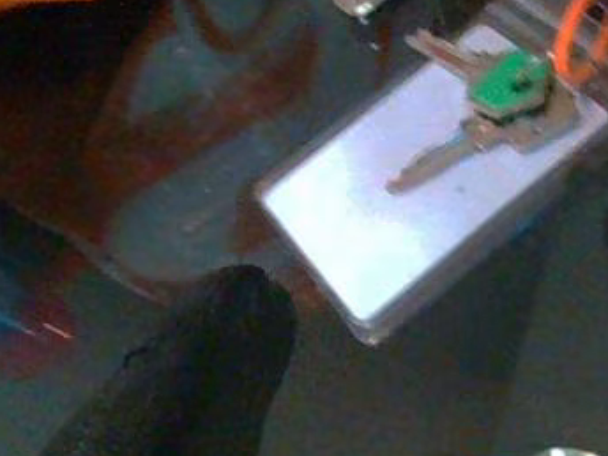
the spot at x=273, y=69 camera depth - 24 cm
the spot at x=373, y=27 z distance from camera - 23 cm
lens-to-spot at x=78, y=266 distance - 23 cm
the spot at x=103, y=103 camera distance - 27 cm
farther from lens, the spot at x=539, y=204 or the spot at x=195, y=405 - the spot at x=539, y=204
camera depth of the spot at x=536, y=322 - 17 cm
